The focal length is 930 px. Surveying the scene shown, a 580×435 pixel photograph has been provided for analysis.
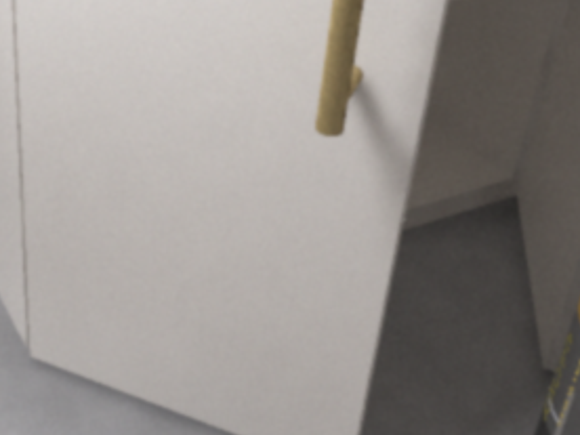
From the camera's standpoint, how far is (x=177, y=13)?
38.2 centimetres

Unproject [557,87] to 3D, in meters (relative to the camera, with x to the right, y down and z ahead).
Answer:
(0.177, -0.087, 0.639)

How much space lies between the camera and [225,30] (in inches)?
14.94

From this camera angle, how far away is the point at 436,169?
0.717 m

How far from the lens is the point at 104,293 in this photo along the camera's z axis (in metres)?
0.484

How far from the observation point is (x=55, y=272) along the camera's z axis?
0.488 metres

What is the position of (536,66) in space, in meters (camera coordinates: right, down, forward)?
(0.172, -0.106, 0.667)

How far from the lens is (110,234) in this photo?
46.1 cm

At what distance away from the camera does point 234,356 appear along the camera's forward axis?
476mm

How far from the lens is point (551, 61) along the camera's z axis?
667mm

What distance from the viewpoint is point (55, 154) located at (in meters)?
0.445

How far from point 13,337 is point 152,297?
4.75 inches

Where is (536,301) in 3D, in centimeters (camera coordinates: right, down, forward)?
(15.4, 5.1, 61.6)
